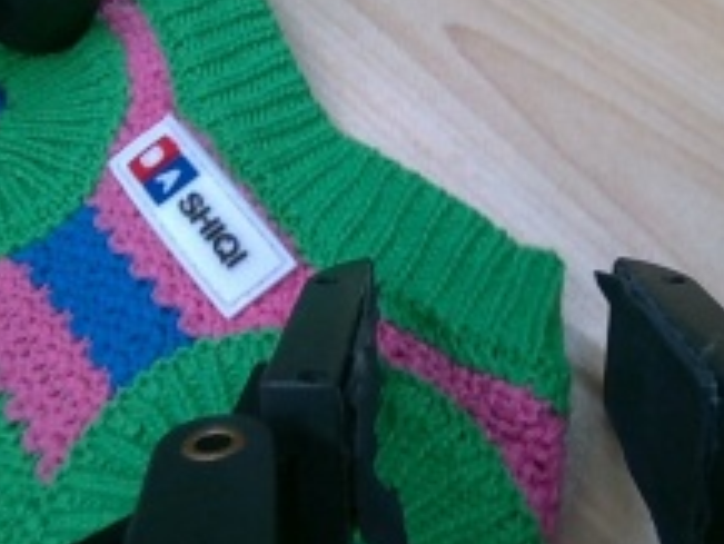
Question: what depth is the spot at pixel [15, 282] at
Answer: About 126 mm.

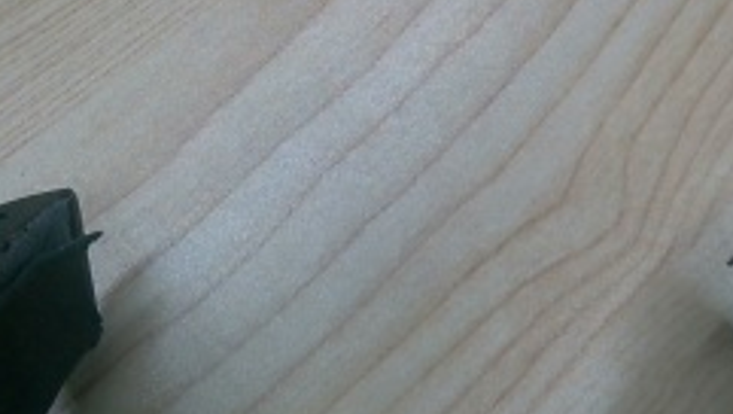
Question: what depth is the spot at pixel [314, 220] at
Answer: About 105 mm.

